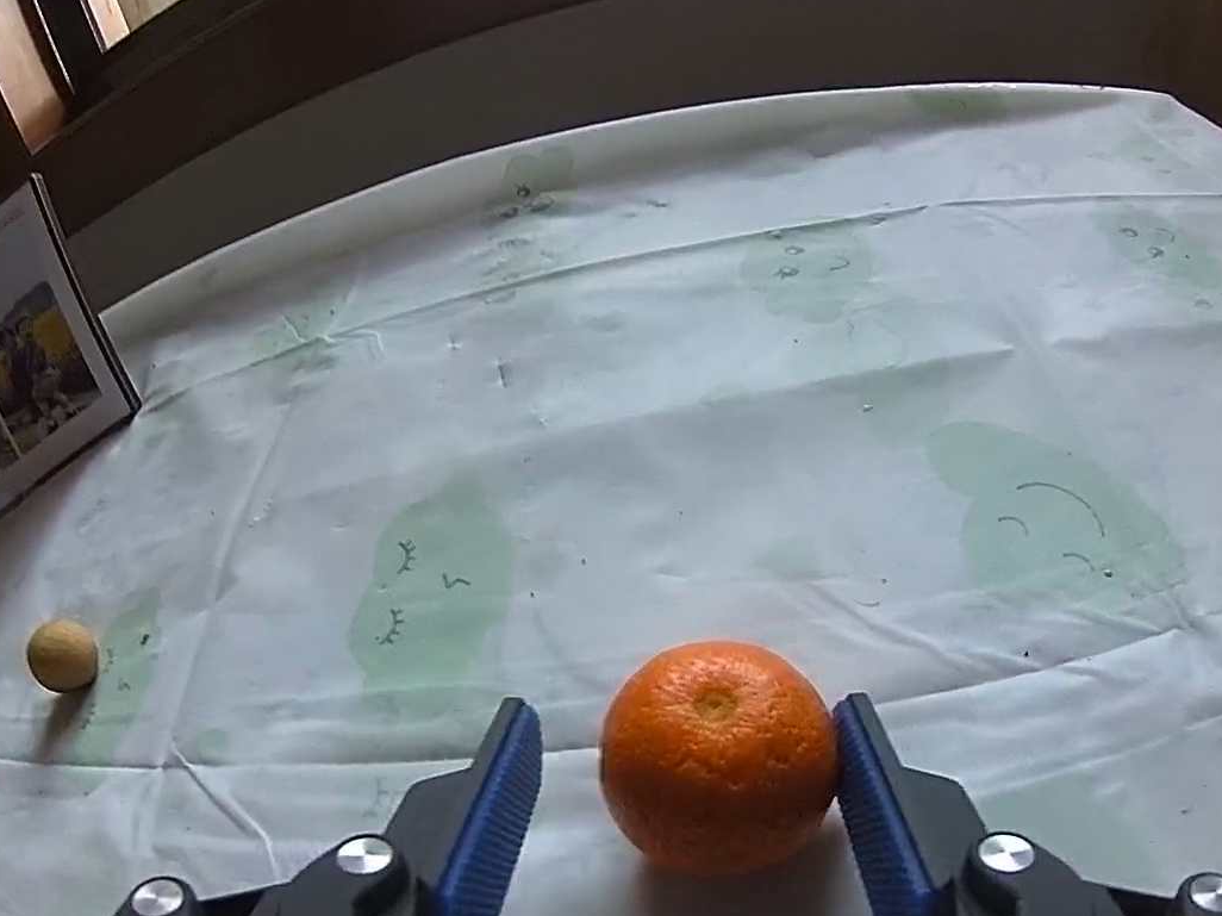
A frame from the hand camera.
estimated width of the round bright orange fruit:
0.036 metres
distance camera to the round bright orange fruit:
0.103 metres
